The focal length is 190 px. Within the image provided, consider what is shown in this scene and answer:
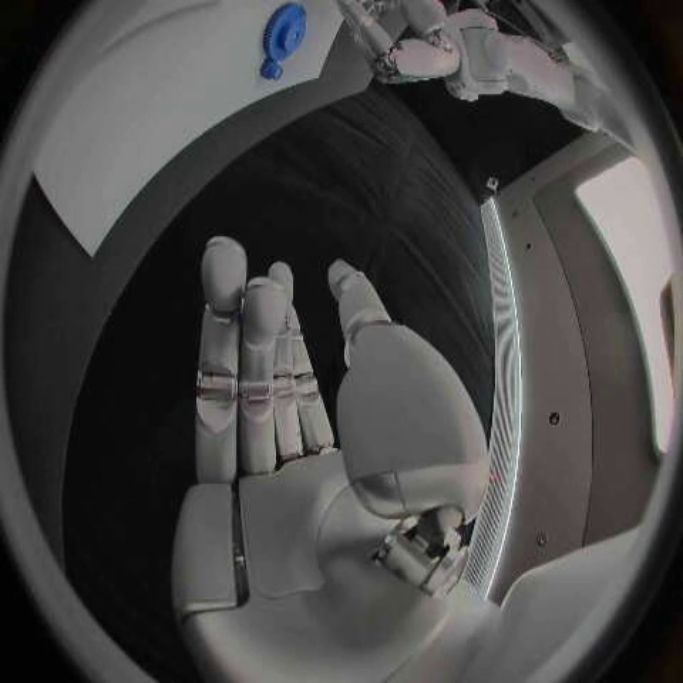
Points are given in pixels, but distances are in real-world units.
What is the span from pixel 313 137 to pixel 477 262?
1.760 metres

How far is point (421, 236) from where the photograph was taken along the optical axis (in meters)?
1.052

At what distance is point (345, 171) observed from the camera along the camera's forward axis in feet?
2.626

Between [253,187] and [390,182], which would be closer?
[253,187]

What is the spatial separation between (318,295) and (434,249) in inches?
36.78

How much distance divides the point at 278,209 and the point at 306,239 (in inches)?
5.29

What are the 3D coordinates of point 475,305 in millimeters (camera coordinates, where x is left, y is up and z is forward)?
(-1171, 238, 1336)

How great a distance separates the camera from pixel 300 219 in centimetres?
63.2

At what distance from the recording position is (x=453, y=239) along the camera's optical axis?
1320 millimetres

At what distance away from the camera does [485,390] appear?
47.66 inches

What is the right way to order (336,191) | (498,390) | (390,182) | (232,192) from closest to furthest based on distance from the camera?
(232,192)
(336,191)
(390,182)
(498,390)

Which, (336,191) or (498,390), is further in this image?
(498,390)

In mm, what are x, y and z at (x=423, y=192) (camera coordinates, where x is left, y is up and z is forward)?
(-664, 902, 1199)

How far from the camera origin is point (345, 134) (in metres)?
0.865

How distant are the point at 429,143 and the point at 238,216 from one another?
2373 mm

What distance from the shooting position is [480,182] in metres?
2.030

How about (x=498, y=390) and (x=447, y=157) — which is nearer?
(x=498, y=390)

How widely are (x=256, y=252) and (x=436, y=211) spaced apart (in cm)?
138.6

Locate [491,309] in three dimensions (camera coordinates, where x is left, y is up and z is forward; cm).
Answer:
(-159.7, 25.7, 156.8)

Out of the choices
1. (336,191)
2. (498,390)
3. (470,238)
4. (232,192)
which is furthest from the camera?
(470,238)

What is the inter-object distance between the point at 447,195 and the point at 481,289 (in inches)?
31.78

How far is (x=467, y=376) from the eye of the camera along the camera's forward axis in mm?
1082

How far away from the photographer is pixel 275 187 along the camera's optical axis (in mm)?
592
